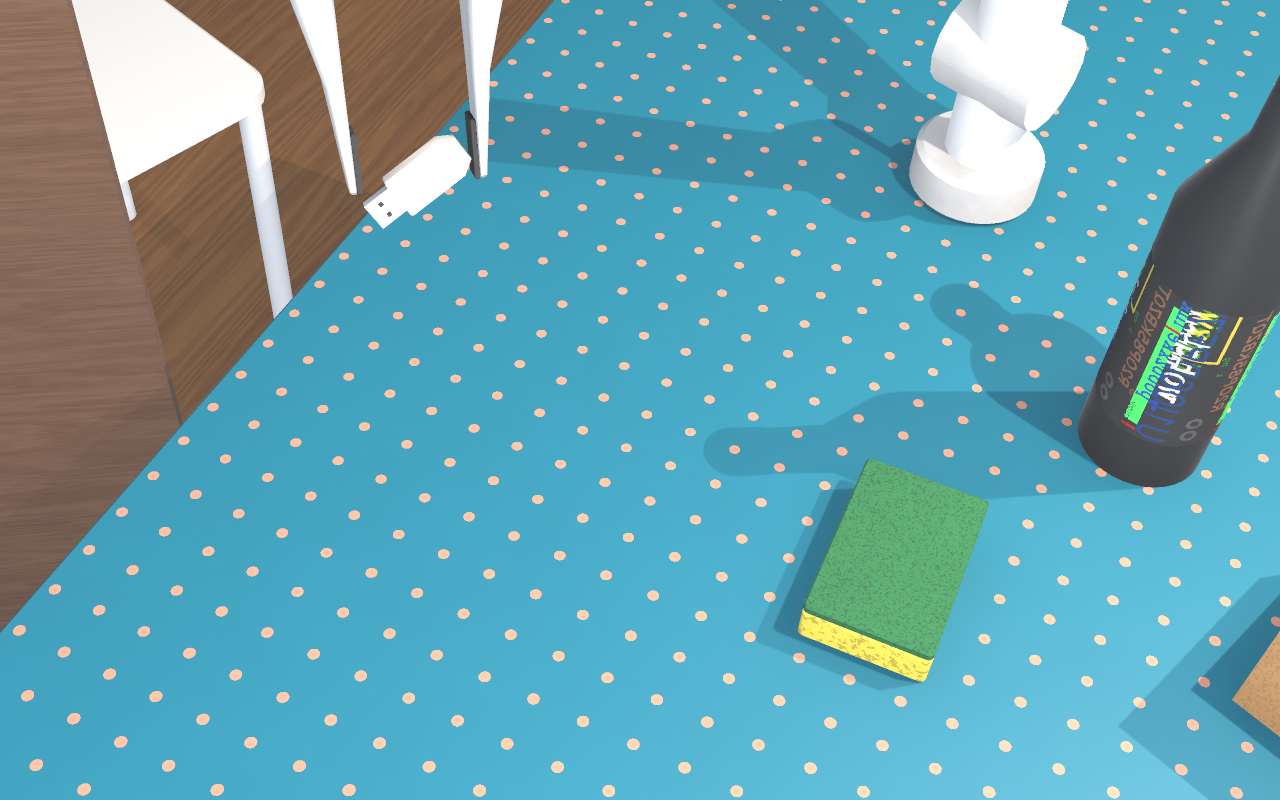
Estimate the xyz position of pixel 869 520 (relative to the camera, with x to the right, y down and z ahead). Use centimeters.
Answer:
(12.9, 6.8, 87.6)

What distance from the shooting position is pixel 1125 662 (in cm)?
86.0

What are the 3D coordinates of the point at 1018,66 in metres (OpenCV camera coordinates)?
(0.240, -0.211, 0.987)

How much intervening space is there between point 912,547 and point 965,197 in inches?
11.91

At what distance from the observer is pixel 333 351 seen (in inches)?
38.31

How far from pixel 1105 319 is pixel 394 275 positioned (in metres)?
0.468

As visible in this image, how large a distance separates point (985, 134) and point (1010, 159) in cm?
3.3

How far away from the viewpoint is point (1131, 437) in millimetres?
915

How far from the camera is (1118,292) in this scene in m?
1.046

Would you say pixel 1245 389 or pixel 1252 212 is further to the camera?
pixel 1245 389

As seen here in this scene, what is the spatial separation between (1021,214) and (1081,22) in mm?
242

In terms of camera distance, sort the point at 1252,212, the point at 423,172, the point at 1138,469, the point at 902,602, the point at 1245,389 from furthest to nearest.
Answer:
the point at 1245,389 > the point at 1138,469 > the point at 902,602 > the point at 1252,212 > the point at 423,172

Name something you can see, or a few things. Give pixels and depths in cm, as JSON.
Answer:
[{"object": "sponge", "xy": [893, 569], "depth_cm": 85.5}]

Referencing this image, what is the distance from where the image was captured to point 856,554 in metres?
0.861

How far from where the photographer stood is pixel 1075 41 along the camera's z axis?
99.3cm

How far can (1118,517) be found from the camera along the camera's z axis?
92.4cm

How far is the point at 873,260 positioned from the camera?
41.45 inches

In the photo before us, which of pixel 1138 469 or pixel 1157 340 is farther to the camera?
pixel 1138 469
